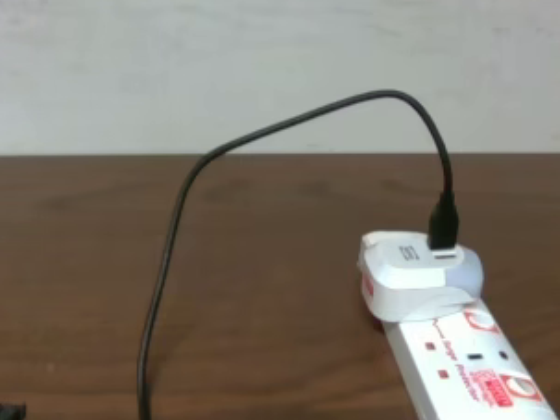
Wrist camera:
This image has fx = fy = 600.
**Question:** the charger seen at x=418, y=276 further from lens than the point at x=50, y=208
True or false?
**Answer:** false

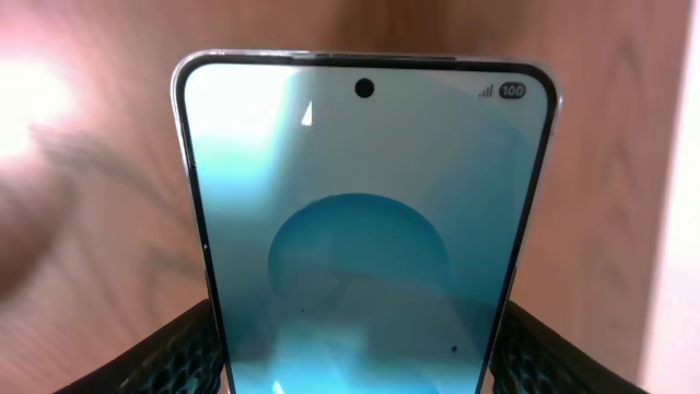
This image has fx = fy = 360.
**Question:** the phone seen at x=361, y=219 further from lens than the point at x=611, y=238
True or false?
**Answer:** false

